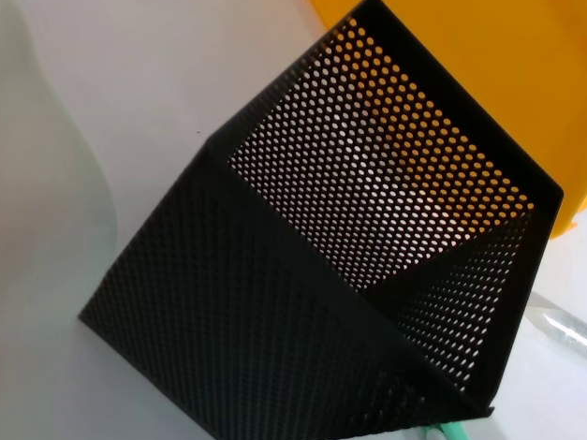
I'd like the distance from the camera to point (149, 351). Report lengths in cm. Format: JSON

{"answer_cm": 16.7}

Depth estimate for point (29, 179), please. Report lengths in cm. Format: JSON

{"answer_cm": 19.3}

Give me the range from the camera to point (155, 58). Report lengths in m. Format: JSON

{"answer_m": 0.240}

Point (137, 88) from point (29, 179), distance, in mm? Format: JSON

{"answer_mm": 59}

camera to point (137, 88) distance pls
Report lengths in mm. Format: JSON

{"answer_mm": 229}

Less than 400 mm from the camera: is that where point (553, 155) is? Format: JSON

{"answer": true}

